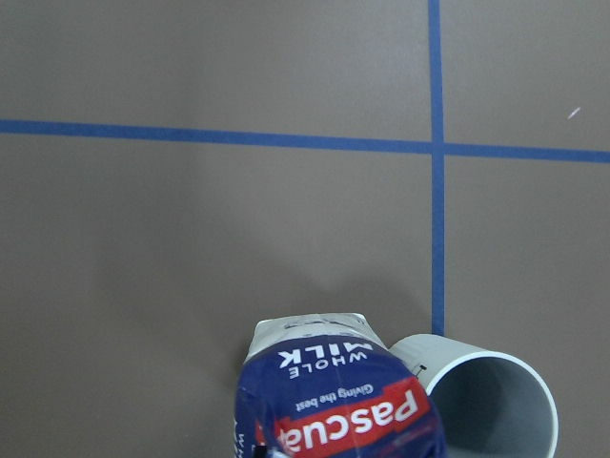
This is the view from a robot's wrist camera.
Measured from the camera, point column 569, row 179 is thirty-six centimetres away.
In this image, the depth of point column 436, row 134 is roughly thirty-five centimetres.
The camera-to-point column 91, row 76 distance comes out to thirty-two centimetres.
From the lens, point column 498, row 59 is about thirty-six centimetres away.
